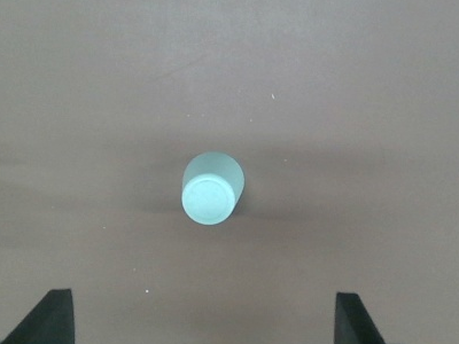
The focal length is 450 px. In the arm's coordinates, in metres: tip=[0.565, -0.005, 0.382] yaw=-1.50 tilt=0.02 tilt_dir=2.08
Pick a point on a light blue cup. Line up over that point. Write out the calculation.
Light blue cup: pixel (214, 180)
Where the gripper would land: (232, 150)
Error right in the image ≈ -0.017 m
Error up in the image ≈ -0.019 m
Image right, in the arm's axes = (cos(yaw), sin(yaw)) = (cos(-1.50), sin(-1.50)) = (0.071, -0.997)
Image up, in the arm's axes = (-sin(yaw), cos(yaw)) = (0.997, 0.071)
Move = error right × image right + error up × image up = -0.017 × (0.071, -0.997) + (-0.019) × (0.997, 0.071) = (-0.020, 0.016) m
New position = tip + move = (0.565, -0.005) + (-0.020, 0.016) = (0.545, 0.011) m
Length of the move = √((-0.020)² + 0.016²) = 0.026 m
Lined up before the move (within 0.02 m)? 0.026 ≥ 0.02, so no
